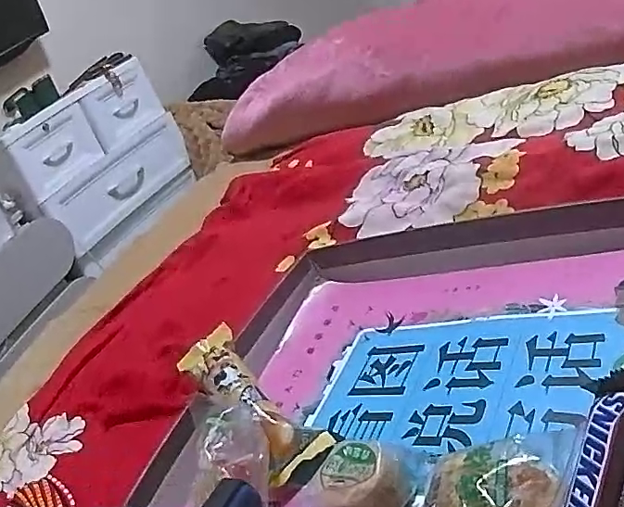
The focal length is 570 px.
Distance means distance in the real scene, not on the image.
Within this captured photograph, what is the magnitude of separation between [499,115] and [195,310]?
1.135 feet

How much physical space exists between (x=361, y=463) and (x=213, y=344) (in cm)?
14.6

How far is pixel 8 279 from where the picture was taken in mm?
1315

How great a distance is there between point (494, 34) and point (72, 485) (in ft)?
2.108

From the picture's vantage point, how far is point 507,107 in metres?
0.545

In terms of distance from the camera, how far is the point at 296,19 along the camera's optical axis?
2815 millimetres

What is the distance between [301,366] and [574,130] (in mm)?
295

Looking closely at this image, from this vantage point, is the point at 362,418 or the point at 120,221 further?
the point at 120,221

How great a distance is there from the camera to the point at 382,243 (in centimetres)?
38.5

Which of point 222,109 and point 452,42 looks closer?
point 452,42

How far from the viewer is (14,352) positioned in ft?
4.110

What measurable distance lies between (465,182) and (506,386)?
216 millimetres

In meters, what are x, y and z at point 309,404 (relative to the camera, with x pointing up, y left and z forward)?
(-0.086, 0.003, 0.320)

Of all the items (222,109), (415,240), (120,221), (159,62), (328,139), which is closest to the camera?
(415,240)

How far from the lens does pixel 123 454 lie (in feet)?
1.256

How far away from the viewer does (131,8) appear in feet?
6.959

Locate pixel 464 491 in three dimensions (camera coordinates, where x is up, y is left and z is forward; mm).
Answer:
(-81, -50, 176)

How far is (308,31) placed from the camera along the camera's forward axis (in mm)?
2877

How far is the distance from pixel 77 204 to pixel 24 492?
4.186 feet

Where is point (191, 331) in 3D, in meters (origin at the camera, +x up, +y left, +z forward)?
(-0.061, 0.102, 0.466)

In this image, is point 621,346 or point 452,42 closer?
point 621,346

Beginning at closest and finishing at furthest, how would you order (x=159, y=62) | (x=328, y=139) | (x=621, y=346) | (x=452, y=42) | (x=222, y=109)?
(x=621, y=346)
(x=452, y=42)
(x=328, y=139)
(x=222, y=109)
(x=159, y=62)

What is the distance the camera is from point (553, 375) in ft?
0.782
